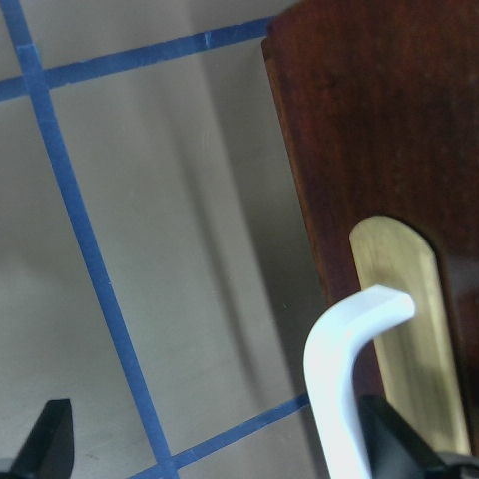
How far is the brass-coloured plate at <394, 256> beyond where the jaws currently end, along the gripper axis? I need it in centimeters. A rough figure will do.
Roughly 1 centimeter ahead of the tips.
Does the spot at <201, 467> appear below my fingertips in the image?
Yes.
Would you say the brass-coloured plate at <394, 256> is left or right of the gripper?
Looks like right.
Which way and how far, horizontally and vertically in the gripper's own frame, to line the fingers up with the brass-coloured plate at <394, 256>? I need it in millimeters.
It's 66 millimeters right and 51 millimeters up.
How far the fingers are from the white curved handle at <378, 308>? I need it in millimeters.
Roughly 67 millimeters.
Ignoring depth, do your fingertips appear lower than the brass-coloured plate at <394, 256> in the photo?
Yes.
